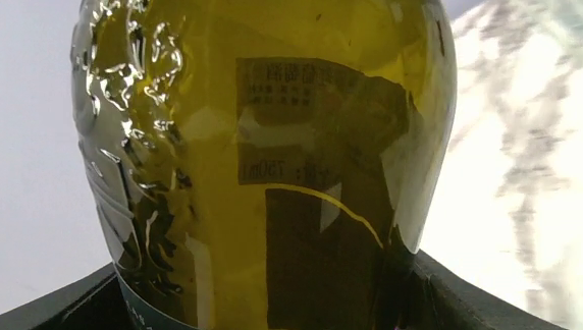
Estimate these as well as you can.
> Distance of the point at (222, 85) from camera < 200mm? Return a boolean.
true
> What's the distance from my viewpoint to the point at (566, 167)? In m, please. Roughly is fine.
About 0.35m.
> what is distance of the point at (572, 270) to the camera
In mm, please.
About 307mm.
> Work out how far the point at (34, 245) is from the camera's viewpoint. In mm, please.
549mm or so.
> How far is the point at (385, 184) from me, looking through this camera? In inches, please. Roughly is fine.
The camera is 3in from the point at (385, 184).
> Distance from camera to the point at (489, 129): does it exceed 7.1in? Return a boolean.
true
